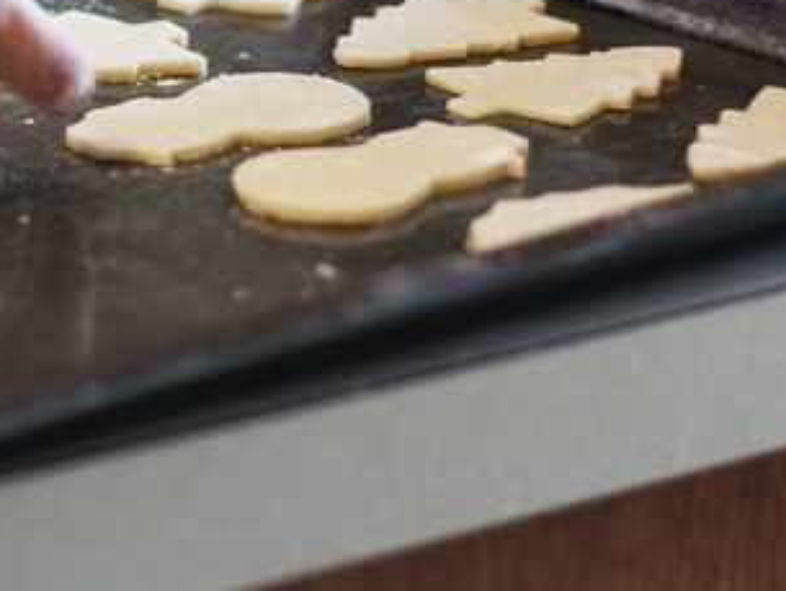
So how long's the cookie dough cutout located at [222, 120] in feet? Digits only.
Answer:
0.3
Depth to the cookie dough cutout located at [222, 120], please. (Unit: feet) Digits only.
Answer:
4.1
What depth would a depth sensor at the camera report for the rolled-out dough located at [377, 174] in feet? Digits only.
Answer:
4.0
